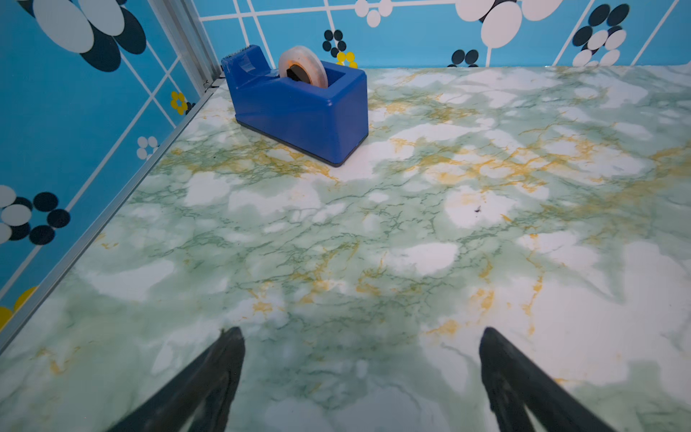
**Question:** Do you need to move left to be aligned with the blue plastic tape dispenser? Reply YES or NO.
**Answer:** YES

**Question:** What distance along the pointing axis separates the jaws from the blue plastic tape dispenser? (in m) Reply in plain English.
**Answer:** Close to 0.18 m.

